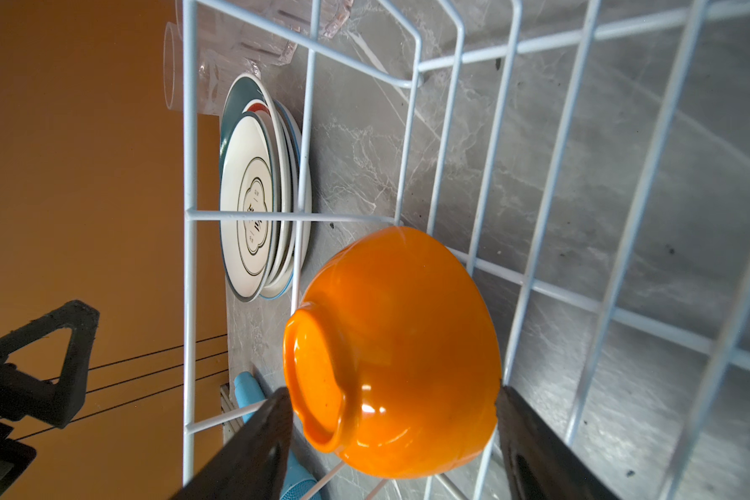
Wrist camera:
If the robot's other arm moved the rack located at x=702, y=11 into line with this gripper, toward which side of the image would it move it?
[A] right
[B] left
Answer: [B]
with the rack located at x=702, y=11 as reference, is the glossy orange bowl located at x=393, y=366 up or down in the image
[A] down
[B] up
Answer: [A]
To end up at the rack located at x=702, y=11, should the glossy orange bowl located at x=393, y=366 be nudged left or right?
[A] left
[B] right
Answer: [B]
